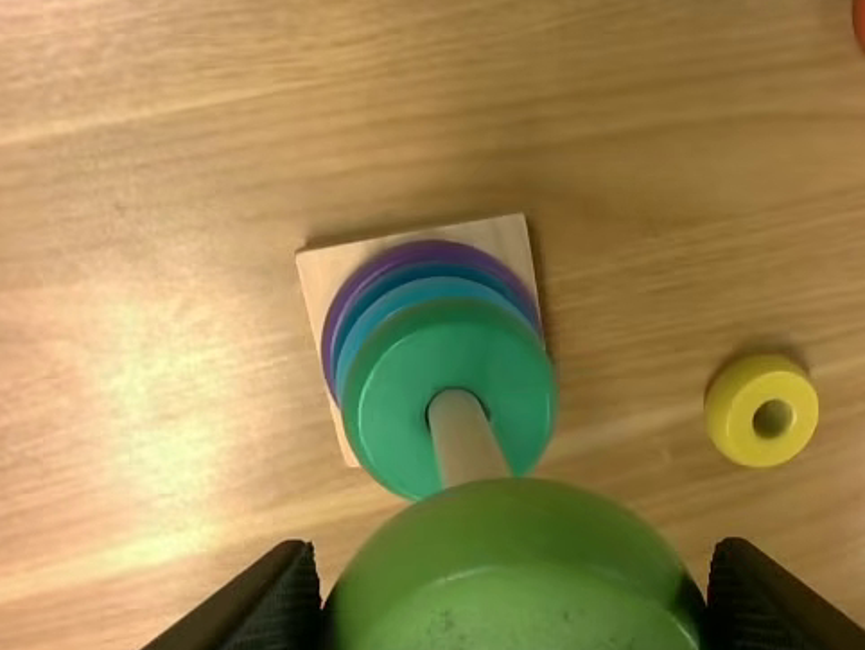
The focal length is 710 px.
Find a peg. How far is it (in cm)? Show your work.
Pixel: (463, 442)
Opposite edges: (432, 443), (490, 430)
Size in pixels = sqrt((490 - 432)**2 + (443 - 430)**2) = 59 px
Real size ~ 1.4 cm
Depth = focal length * real size / size in pixels = 710 * 1.4 / 59 = 16.8 cm
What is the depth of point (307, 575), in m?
0.086
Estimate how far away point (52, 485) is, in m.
0.268
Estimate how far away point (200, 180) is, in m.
0.251
